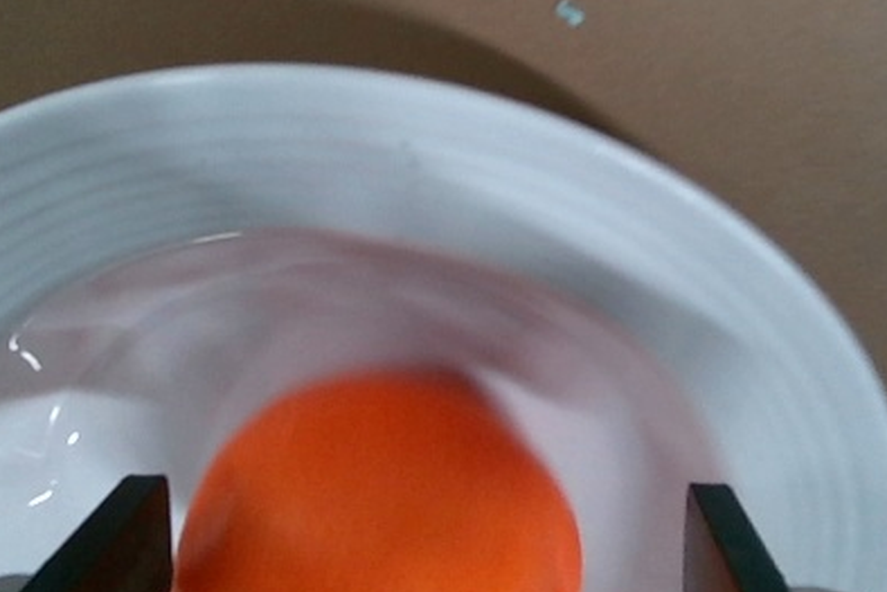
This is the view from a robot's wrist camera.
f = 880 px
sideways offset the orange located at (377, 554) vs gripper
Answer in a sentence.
The lateral shift required before the jaws line up with the orange located at (377, 554) is 0.7 centimeters left.
